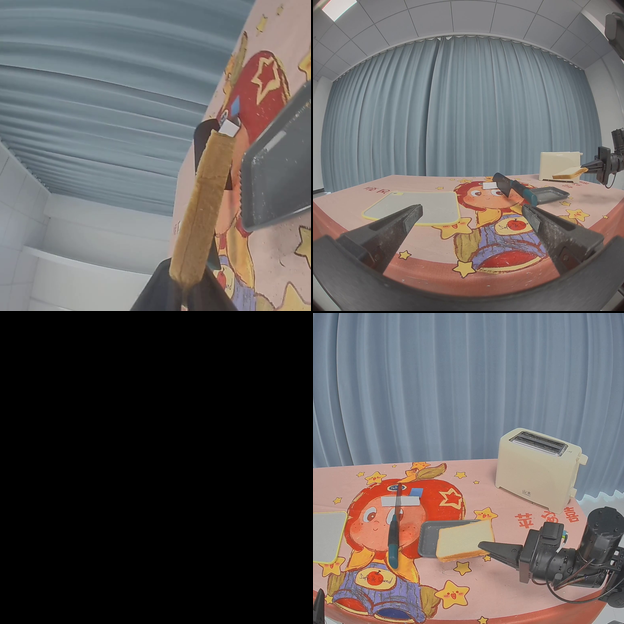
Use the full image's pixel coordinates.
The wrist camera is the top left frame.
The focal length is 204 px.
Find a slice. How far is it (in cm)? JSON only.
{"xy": [203, 208], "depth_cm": 8.4}
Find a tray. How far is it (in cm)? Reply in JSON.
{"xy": [297, 158], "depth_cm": 17.6}
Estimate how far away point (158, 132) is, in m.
1.594
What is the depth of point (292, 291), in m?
0.141
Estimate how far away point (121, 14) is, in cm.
81.3
